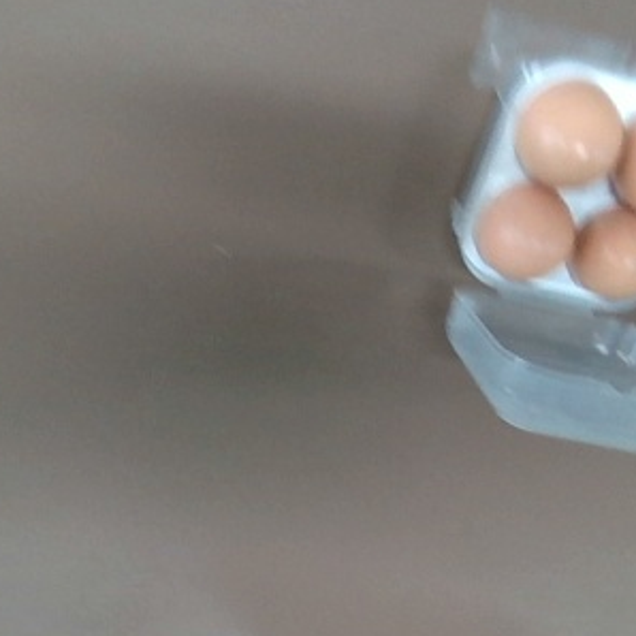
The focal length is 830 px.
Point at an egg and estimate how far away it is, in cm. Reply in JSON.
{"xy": [570, 129], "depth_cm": 33.5}
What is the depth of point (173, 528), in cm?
51.6
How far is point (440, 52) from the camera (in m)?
0.362
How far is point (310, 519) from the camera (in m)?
0.514
